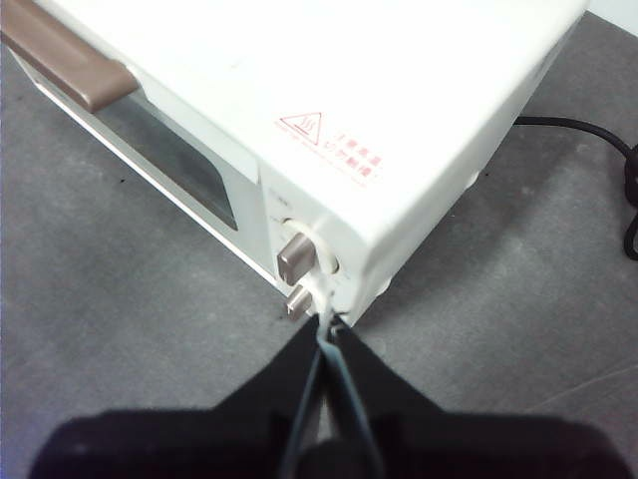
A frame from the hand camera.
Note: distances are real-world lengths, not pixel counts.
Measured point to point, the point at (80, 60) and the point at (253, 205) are 0.11 m apart.
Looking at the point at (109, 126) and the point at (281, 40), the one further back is the point at (109, 126).
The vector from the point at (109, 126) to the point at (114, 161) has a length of 0.08 m.
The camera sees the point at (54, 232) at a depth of 0.38 m.
